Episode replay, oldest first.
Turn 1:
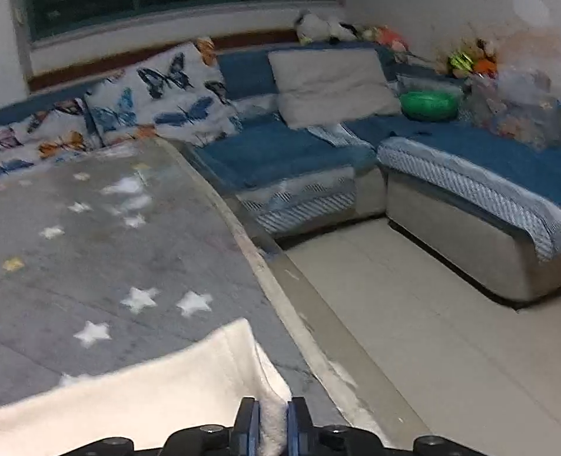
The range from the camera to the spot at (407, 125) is 1.8 m.
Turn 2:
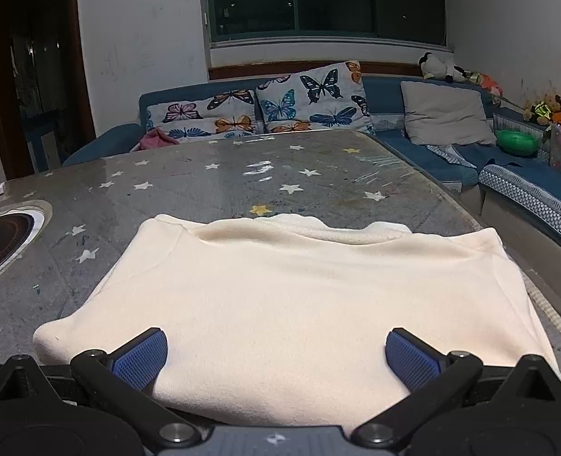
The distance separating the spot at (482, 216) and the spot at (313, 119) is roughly 1.0 m.
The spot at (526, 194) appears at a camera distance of 1.1 m.
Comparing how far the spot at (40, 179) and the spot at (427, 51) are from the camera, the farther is the spot at (427, 51).
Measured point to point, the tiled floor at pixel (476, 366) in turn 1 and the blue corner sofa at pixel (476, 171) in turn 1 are 0.6 m apart.
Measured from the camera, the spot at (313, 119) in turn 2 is 1.8 m away.
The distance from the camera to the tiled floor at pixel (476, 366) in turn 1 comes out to 1.0 m.
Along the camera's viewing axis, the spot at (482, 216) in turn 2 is 1.4 m out.
